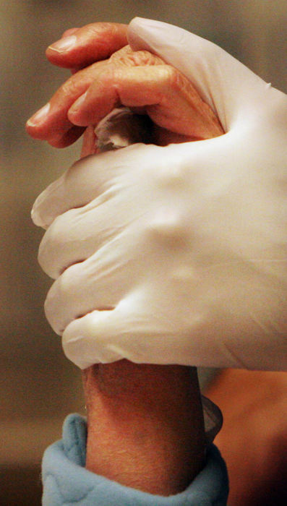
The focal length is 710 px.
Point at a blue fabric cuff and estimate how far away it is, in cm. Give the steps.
Position in the image: (111, 492)
Edge pixels: (43, 469), (227, 492)
Apparent size = √((227 - 43)² + (492 - 469)²) = 185 px
Actual size ≈ 10.5 cm
Distance = focal length · actual size / apparent size = 710 · 10.5 / 185 = 40.3 cm
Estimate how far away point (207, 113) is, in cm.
42.7
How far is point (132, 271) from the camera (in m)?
0.396
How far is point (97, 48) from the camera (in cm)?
44.6
